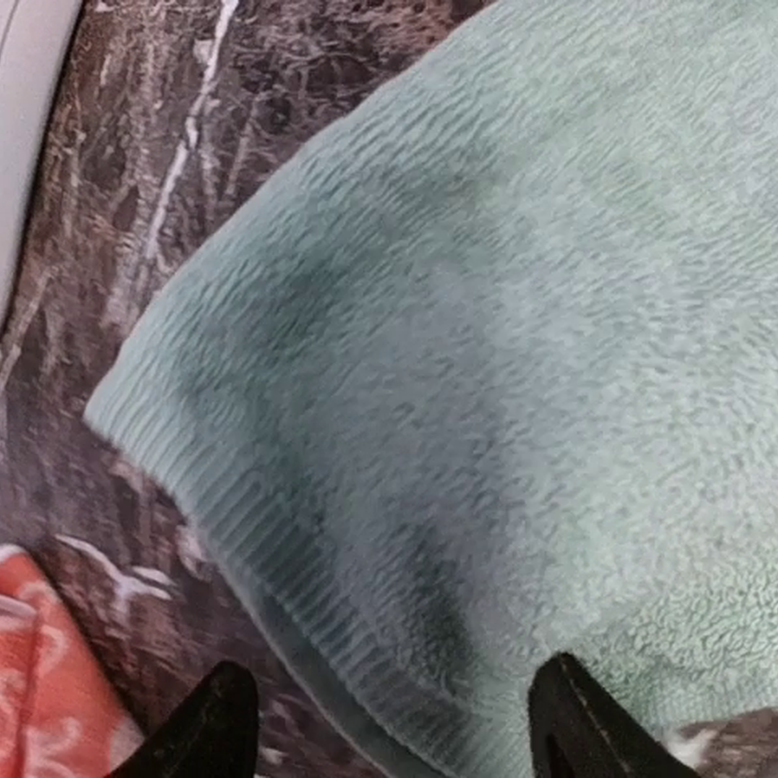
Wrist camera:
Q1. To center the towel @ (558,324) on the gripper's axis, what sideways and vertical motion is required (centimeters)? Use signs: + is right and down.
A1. 2.9, -5.9

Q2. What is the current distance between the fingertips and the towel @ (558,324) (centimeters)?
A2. 7.2

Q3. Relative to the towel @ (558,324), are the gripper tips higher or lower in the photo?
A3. lower

